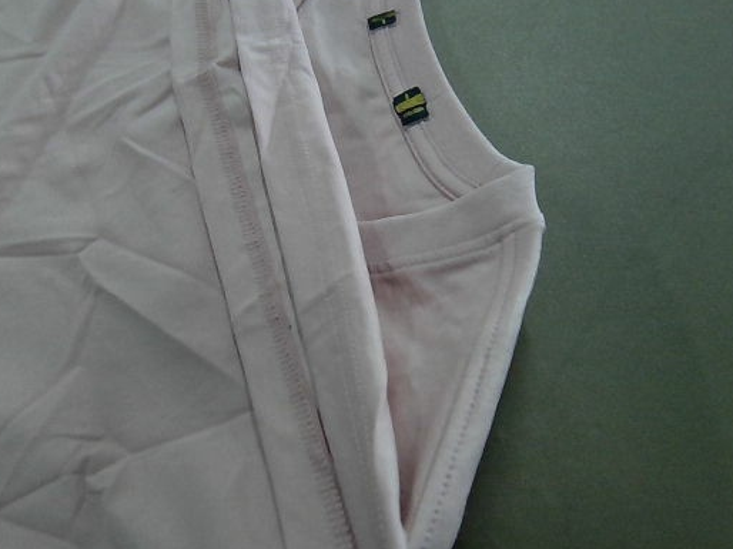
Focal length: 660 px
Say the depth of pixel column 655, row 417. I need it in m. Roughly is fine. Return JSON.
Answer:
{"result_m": 0.21}
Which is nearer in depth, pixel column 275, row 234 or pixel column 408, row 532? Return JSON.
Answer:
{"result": "pixel column 408, row 532"}
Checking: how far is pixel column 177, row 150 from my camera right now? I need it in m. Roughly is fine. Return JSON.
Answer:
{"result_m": 0.28}
